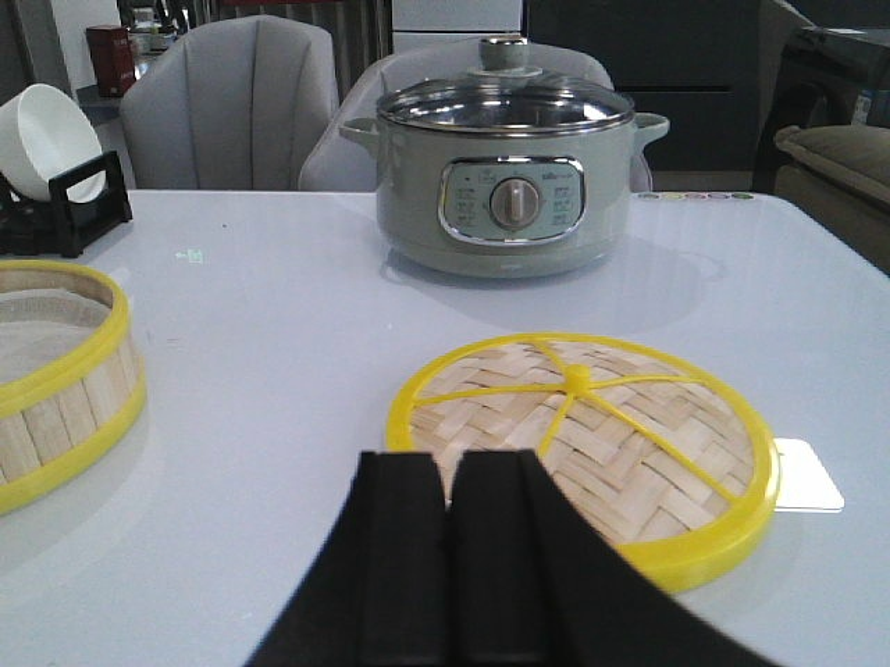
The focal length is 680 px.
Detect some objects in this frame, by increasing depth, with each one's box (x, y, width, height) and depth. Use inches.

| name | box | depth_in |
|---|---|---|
| yellow woven steamer lid | [387, 334, 392, 258] | 13.9 |
| yellow bamboo steamer basket | [0, 260, 146, 254] | 14.9 |
| white card | [775, 438, 69, 75] | 15.0 |
| green electric cooking pot | [339, 38, 330, 240] | 21.5 |
| white bowl | [0, 83, 106, 120] | 27.8 |
| gray chair | [299, 38, 352, 154] | 37.6 |
| brown cushion | [775, 125, 115, 79] | 54.9 |
| gray chair | [775, 125, 115, 150] | 56.3 |
| gray chair | [121, 15, 217, 175] | 60.0 |

